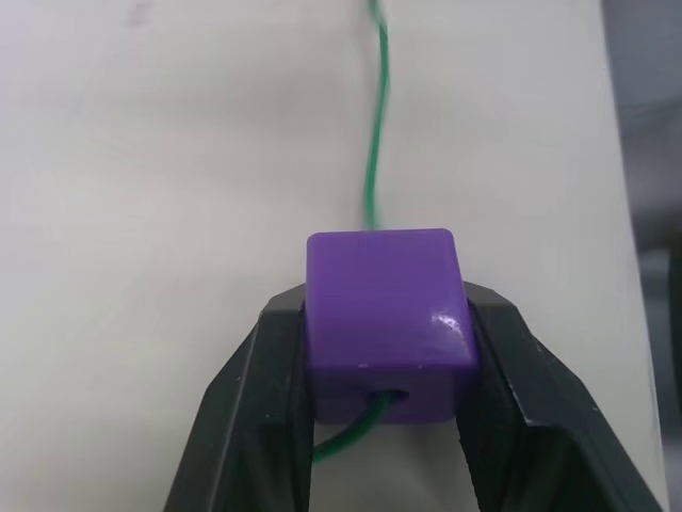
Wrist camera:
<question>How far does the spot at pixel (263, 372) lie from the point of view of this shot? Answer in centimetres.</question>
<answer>About 6.4 cm from the camera.</answer>
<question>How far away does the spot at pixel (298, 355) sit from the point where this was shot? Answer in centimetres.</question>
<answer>I'd say 6.7 cm.</answer>
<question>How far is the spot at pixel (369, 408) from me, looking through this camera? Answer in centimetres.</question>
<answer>The camera is 7.8 cm from the spot at pixel (369, 408).</answer>
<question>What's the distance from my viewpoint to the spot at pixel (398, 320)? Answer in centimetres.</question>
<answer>Its depth is about 7.2 cm.</answer>
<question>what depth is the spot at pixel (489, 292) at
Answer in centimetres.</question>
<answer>8.2 cm.</answer>
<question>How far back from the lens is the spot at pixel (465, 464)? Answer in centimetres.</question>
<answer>Maybe 8.3 cm.</answer>
